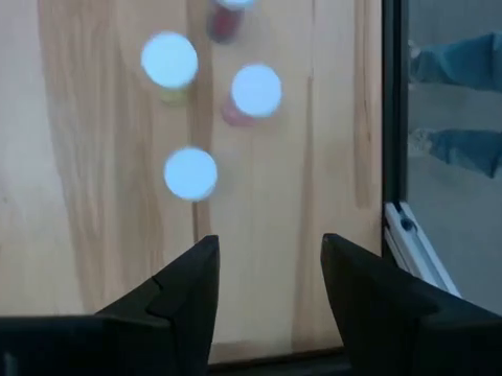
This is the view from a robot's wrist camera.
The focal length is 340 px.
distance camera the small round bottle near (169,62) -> around 0.161 m
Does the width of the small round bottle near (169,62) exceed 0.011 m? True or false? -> true
